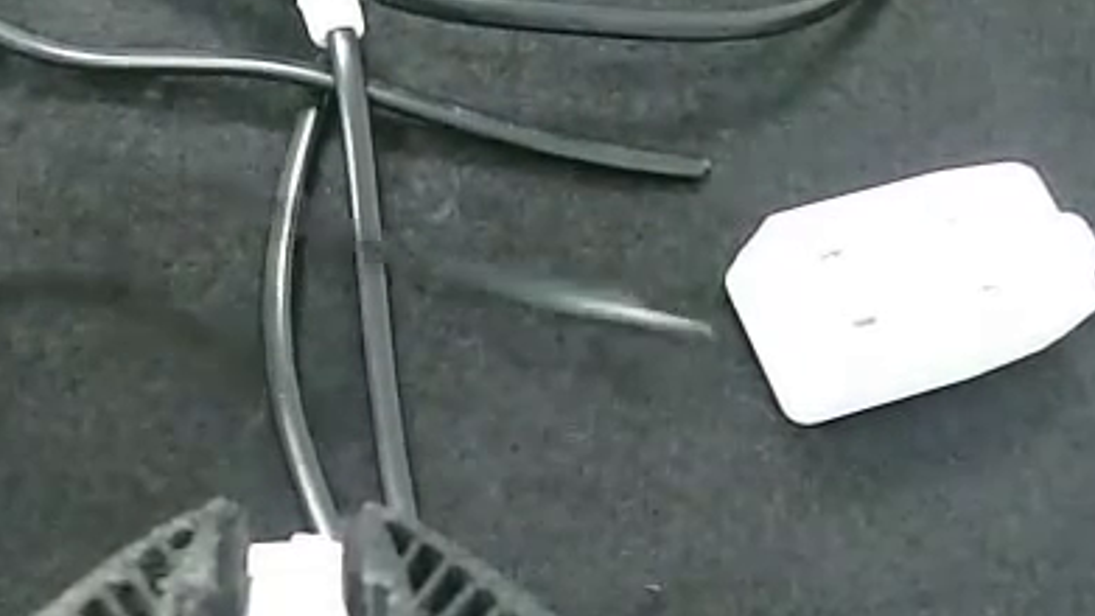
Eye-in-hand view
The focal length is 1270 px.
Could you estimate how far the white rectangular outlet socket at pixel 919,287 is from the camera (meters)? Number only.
0.190

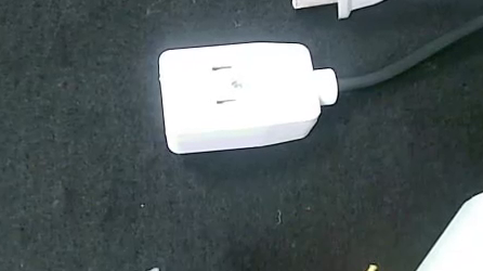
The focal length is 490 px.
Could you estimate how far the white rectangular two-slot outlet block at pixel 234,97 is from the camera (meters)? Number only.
0.153

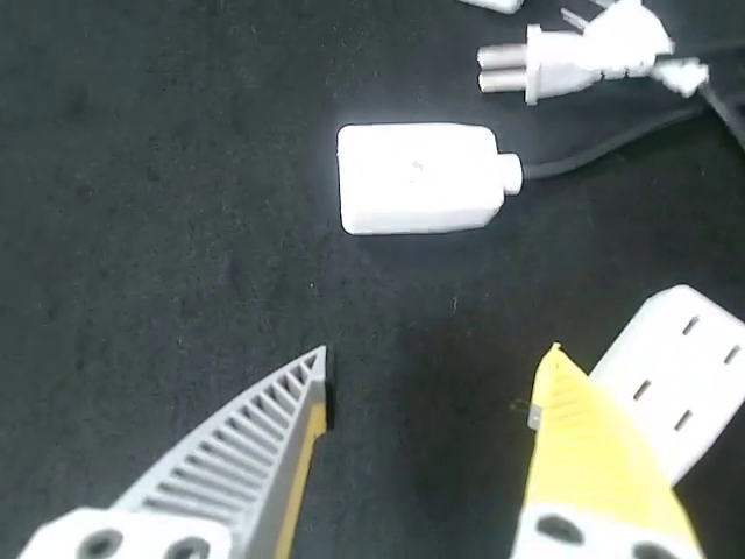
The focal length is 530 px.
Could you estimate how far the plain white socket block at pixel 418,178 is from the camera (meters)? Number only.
0.157

